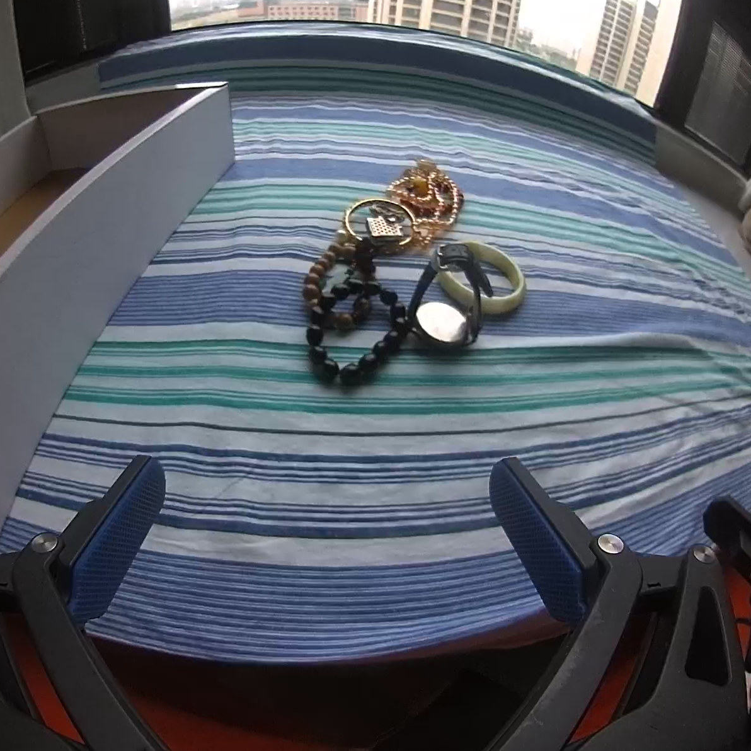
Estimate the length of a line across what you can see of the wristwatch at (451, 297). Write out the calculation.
True size ~ 6.6 cm
Edge pixels: (434, 345), (470, 249)
Size in the image = sqrt((470 - 434)**2 + (345 - 249)**2) = 103 px
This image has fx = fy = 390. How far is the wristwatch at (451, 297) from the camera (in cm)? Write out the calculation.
Distance from the camera = focal length * true size / size in the image = 390 * 6.6 / 103 = 25.0 cm
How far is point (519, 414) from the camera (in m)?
0.22
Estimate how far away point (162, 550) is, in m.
0.17
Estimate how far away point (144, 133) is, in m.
0.24
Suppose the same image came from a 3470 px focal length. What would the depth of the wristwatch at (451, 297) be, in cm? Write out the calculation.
Distance from the camera = focal length * true size / size in the image = 3470 * 6.6 / 103 = 222.3 cm
